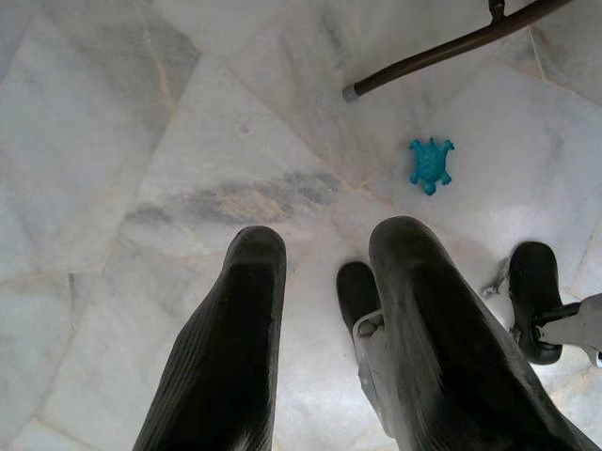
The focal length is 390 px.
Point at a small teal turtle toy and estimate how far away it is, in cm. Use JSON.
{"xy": [431, 155], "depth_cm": 60.0}
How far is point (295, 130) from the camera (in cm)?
62.6
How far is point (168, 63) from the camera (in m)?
0.643
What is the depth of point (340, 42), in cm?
61.9
